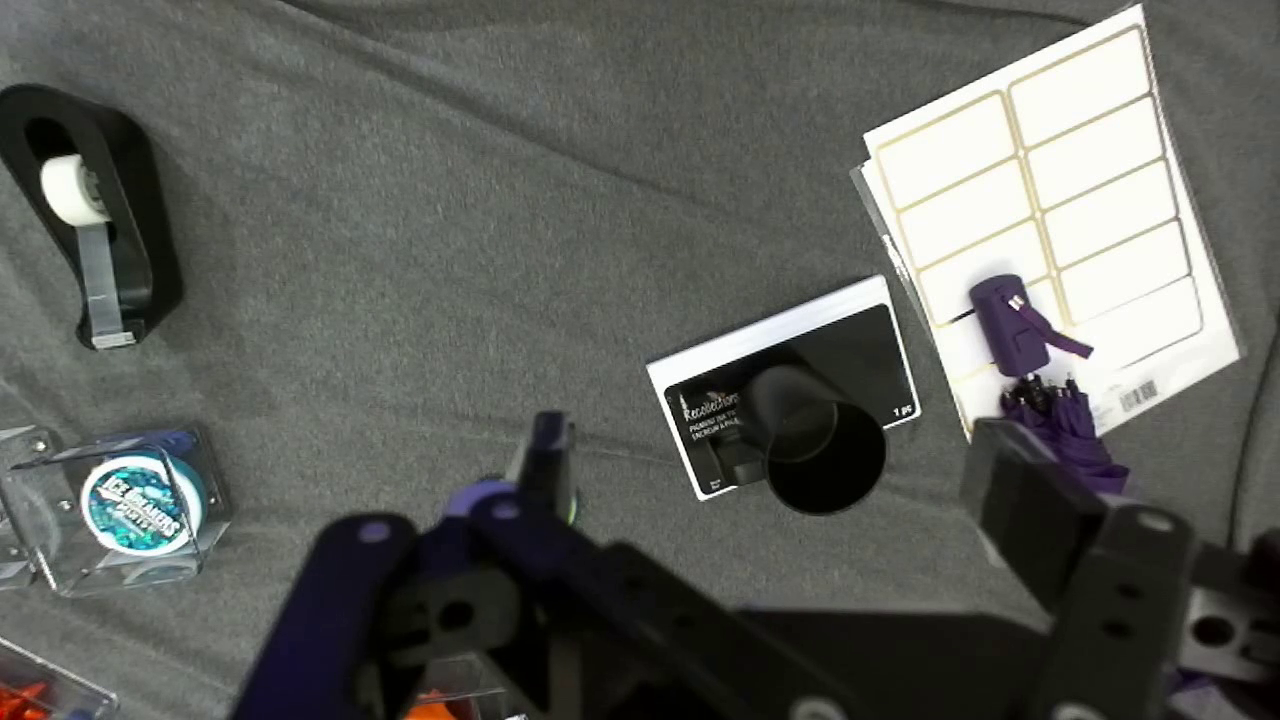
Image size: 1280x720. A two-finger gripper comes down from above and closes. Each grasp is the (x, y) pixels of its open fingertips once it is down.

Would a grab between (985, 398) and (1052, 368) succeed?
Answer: No

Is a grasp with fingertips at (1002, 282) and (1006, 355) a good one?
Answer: No

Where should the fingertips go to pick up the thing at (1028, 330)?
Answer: [[969, 337], [1039, 301]]

